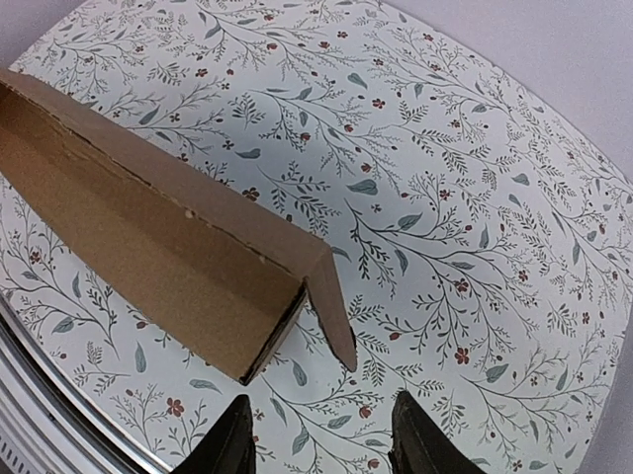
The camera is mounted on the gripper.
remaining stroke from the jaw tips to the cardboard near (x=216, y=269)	51 millimeters
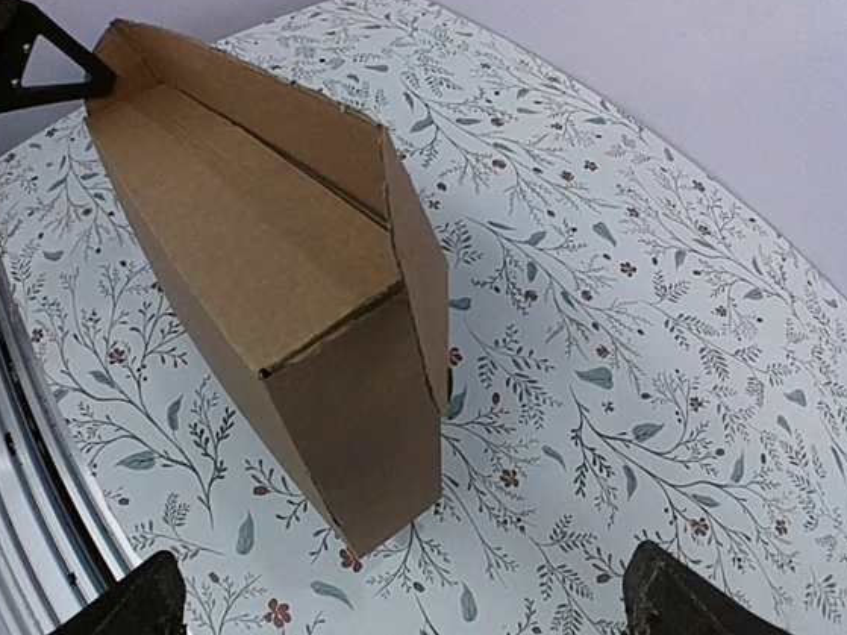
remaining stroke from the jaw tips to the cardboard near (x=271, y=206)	120 millimeters
